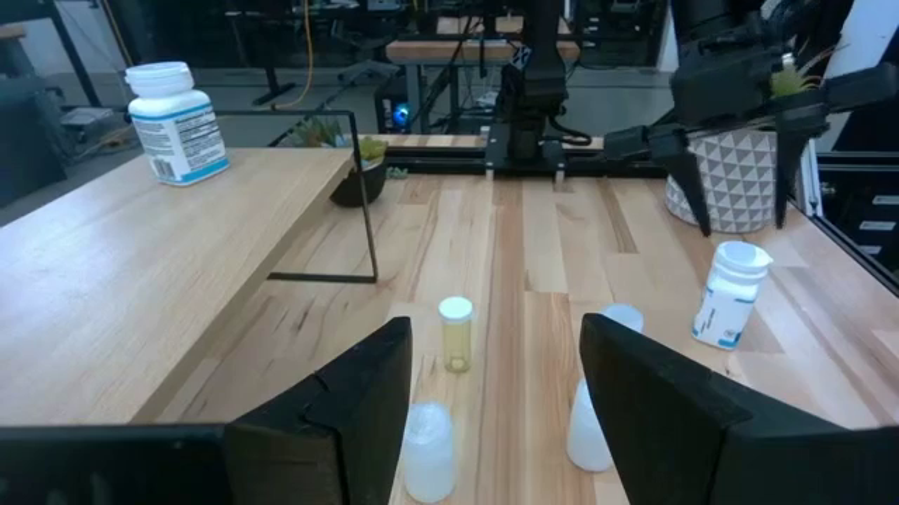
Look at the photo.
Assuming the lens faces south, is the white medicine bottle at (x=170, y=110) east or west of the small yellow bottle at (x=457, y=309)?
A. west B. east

B.

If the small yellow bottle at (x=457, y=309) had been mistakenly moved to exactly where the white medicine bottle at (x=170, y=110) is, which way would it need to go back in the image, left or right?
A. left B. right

B.

